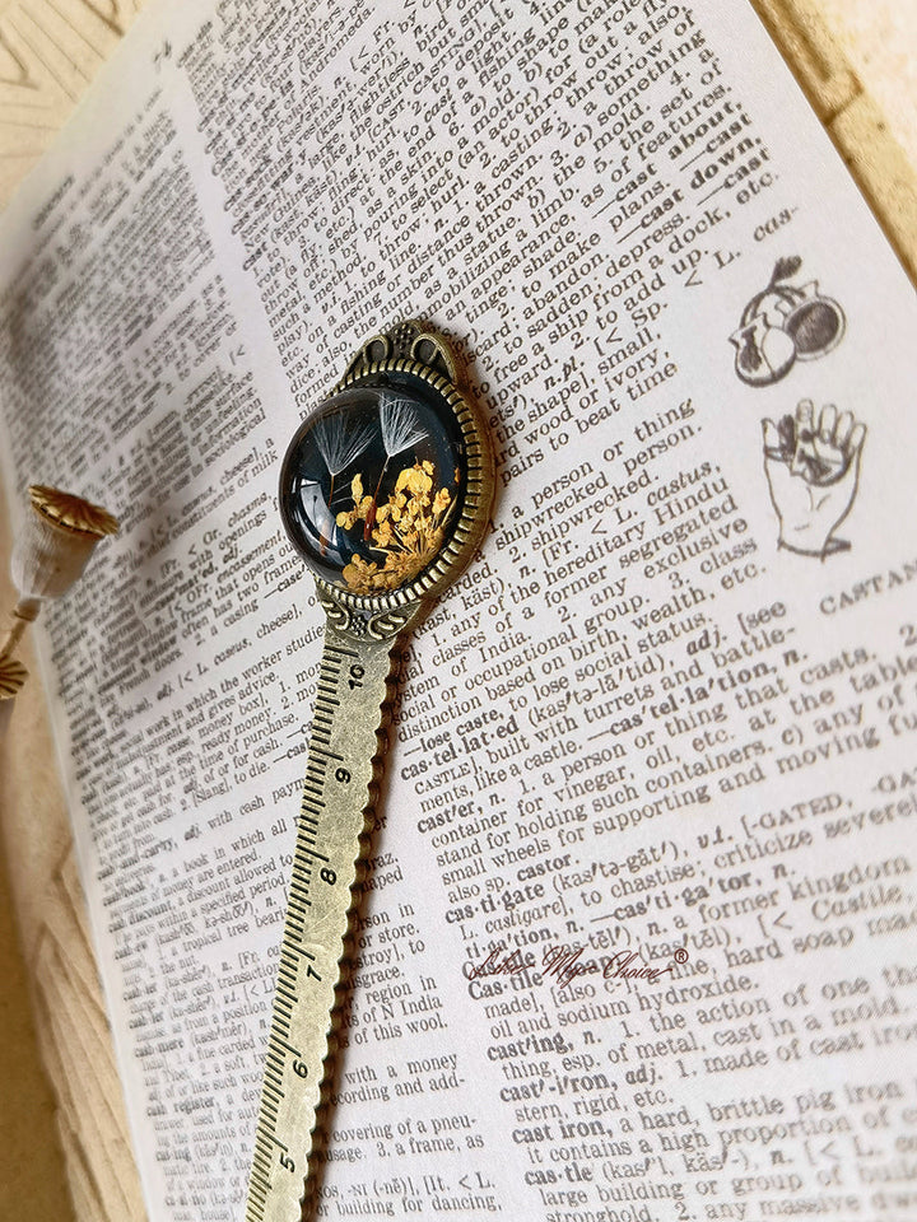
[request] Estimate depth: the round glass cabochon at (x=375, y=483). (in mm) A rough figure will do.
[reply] 154 millimetres
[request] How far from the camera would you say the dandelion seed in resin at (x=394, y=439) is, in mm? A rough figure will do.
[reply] 153 millimetres
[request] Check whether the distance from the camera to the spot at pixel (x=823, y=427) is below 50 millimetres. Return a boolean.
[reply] false
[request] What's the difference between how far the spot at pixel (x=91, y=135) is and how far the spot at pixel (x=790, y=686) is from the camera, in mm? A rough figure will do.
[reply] 70 millimetres
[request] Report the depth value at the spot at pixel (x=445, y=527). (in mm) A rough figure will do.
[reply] 150 millimetres
